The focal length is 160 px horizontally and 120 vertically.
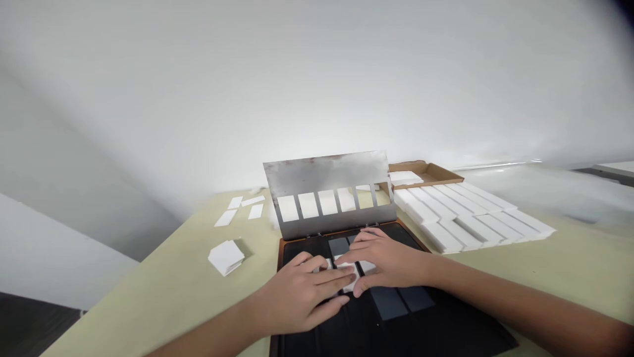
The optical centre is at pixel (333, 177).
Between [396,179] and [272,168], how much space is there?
46.3 centimetres

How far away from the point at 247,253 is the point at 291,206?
0.171 meters

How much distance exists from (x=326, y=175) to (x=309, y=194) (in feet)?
0.230

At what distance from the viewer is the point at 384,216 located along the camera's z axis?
397 millimetres

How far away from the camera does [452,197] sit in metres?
0.442

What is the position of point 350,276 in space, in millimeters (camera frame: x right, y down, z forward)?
(30, 232, 278)

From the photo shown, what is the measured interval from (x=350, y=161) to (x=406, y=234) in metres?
0.267

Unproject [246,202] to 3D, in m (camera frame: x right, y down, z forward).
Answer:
(-0.309, 0.118, 0.550)

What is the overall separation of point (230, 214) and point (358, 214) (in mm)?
402

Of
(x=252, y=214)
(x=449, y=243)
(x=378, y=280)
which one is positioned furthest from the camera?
(x=252, y=214)

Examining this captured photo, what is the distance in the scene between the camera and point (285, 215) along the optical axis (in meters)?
0.357

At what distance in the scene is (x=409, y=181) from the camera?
23.43 inches

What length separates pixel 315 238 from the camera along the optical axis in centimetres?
37.1

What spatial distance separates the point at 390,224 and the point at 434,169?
0.395 meters

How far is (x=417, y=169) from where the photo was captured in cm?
64.9

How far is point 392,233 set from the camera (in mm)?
382

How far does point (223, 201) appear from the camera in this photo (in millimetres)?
564

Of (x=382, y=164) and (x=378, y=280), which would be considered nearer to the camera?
(x=378, y=280)

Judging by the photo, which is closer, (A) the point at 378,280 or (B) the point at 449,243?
(A) the point at 378,280

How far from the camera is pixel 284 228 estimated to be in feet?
1.176

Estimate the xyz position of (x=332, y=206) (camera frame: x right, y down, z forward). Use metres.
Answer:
(-0.004, 0.092, 0.374)

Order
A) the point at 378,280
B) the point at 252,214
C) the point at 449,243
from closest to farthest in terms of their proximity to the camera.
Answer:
the point at 378,280 → the point at 449,243 → the point at 252,214
